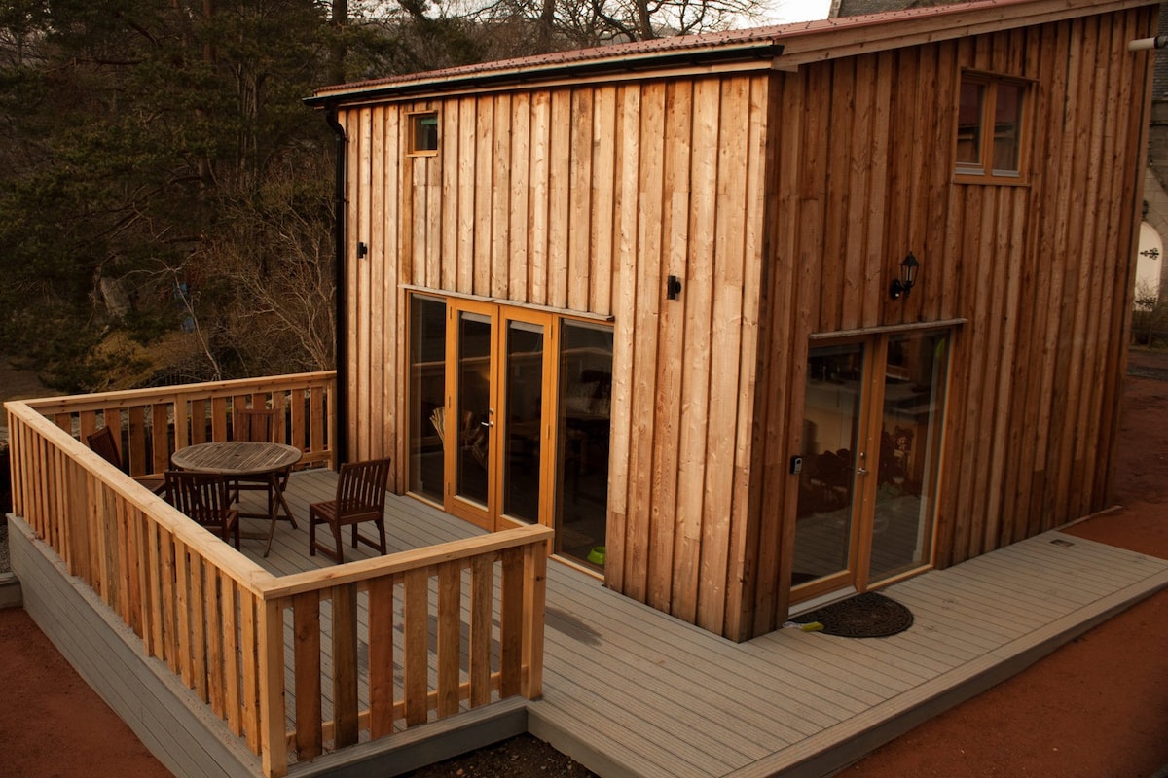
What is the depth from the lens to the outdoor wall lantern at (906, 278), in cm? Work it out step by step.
Edge pixels: (914, 254), (891, 299)
Actual span parallel to the image plane ≈ 32.4 cm
Apparent span = √((914 − 891)² + (299 − 254)²) = 51 px
Focal length ≈ 1080 px
Distance from the camera = focal length × actual span ÷ apparent span = 1080 × 32.4 ÷ 51 = 686.1 cm
